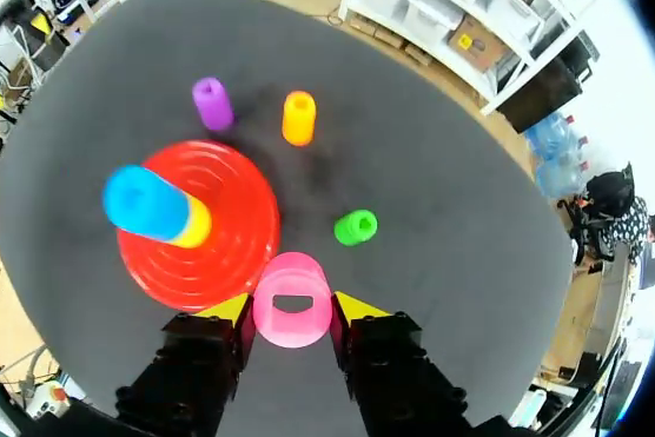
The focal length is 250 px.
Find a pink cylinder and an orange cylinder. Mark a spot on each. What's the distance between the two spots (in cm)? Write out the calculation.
Pink cylinder: pixel (292, 273), depth ≈ 10.8 cm
Orange cylinder: pixel (299, 108), depth ≈ 22.3 cm
Difference in the image plane ≈ 12.2 cm
Depth difference = 22.3 - 10.8 = 11.5 cm
Total distance = √(difference in the image plane² + depth difference²) = √(12.2² + 11.5²) = 16.8 cm
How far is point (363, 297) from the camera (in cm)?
23.6
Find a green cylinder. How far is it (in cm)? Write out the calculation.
Pixel: (355, 229)
Edges: (349, 213), (363, 242)
Size in the image = √((363 - 349)² + (242 - 213)²) = 32 px
True size ≈ 2.6 cm
Distance = focal length · true size / size in the image = 250 · 2.6 / 32 = 20.3 cm
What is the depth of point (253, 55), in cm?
28.6
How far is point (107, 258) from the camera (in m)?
0.221
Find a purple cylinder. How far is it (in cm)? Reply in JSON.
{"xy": [209, 91], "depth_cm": 21.9}
